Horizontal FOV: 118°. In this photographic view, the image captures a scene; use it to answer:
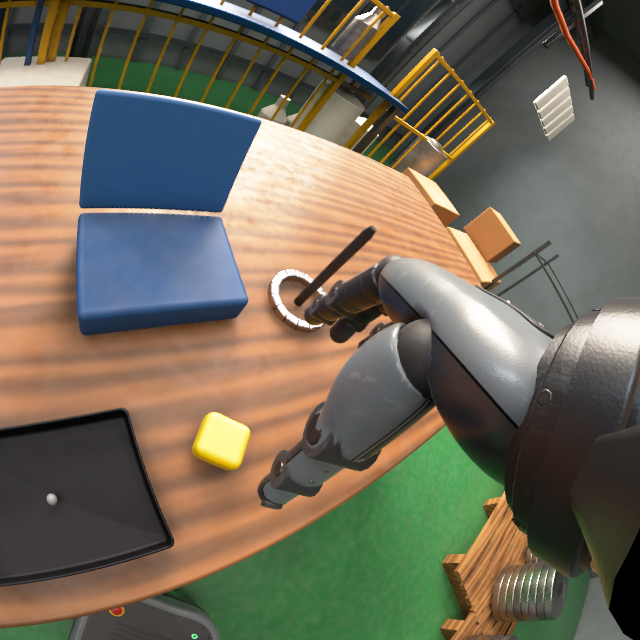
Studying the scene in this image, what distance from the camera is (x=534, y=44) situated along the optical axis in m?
2.310

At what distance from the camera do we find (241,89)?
2.963 meters

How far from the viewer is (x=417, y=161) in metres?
2.751

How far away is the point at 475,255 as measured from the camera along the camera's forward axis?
2419 millimetres

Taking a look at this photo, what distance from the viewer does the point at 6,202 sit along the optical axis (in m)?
0.267

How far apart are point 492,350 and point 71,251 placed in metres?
0.464

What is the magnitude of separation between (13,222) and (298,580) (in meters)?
1.449

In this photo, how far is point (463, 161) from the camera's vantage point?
425.1 cm

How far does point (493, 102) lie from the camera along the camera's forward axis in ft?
11.836

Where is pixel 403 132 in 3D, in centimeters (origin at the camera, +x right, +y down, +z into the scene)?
(155.2, -348.4, 489.5)

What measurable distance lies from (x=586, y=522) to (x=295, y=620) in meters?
1.485

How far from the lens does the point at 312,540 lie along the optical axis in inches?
43.56

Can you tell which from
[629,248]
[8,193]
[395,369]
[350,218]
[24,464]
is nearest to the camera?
[395,369]

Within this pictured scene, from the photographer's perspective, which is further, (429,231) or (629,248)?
(629,248)

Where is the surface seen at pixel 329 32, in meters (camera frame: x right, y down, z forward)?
(0.118, -3.584, 2.687)

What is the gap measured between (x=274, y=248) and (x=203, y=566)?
505 mm

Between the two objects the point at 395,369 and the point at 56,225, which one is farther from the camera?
the point at 56,225

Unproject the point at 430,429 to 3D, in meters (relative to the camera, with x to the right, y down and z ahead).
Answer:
(0.219, 0.217, 0.561)

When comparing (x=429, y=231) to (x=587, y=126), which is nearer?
(x=429, y=231)

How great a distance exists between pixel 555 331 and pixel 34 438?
4963mm

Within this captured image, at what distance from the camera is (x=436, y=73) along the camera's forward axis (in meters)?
3.699

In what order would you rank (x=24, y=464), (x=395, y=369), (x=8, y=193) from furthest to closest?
(x=8, y=193), (x=24, y=464), (x=395, y=369)

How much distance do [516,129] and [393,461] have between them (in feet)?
17.206
